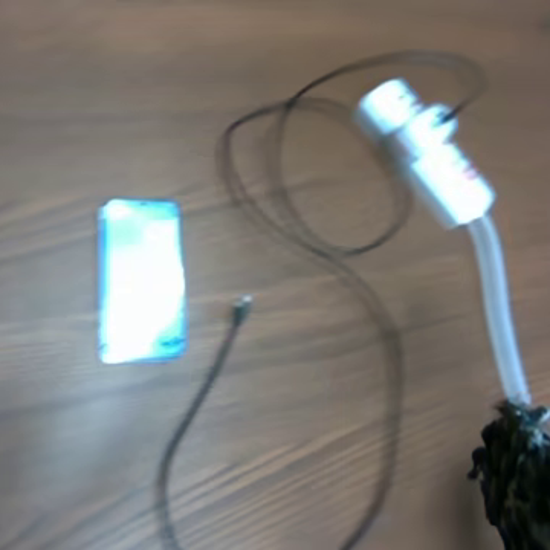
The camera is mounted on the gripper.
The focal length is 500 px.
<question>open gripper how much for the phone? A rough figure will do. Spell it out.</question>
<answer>Eight centimetres.</answer>
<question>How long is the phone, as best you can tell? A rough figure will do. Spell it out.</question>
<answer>Sixteen centimetres.</answer>
